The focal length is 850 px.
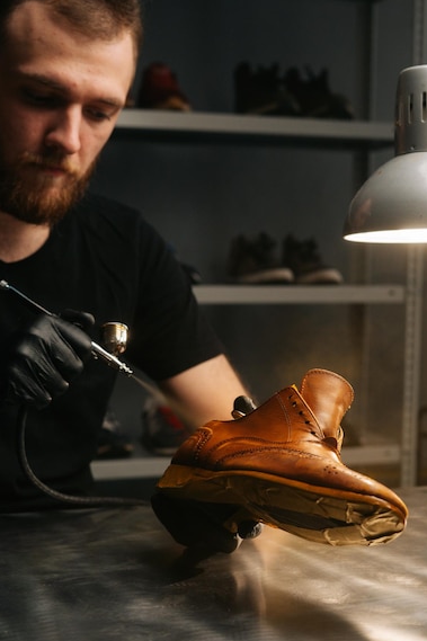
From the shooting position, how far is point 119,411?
2556 mm

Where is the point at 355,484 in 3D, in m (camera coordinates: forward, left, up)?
(0.64, -0.11, -0.12)

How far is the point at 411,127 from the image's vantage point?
88 cm

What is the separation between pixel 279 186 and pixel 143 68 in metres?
0.55

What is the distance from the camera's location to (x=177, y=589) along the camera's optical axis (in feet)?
2.43

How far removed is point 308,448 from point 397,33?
7.00 feet

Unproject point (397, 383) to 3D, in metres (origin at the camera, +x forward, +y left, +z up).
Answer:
(2.66, -0.57, -0.20)

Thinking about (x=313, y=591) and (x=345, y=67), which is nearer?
(x=313, y=591)

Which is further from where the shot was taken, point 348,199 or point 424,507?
point 348,199

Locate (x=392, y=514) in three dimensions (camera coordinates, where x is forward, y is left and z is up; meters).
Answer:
(0.64, -0.14, -0.15)

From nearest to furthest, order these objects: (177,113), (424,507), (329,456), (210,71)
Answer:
(329,456), (424,507), (177,113), (210,71)

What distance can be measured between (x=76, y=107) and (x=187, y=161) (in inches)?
53.7

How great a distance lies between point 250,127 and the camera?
6.93ft

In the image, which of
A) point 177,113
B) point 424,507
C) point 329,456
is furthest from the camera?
point 177,113

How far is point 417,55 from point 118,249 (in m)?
1.29

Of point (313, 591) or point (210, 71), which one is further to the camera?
point (210, 71)

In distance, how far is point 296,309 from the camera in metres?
2.73

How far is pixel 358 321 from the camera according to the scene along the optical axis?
8.70ft

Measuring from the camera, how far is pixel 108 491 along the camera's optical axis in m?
2.46

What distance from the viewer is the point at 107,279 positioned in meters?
1.39

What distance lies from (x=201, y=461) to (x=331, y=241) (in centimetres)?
200

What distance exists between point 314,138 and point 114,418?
96 centimetres

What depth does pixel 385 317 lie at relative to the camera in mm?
2562
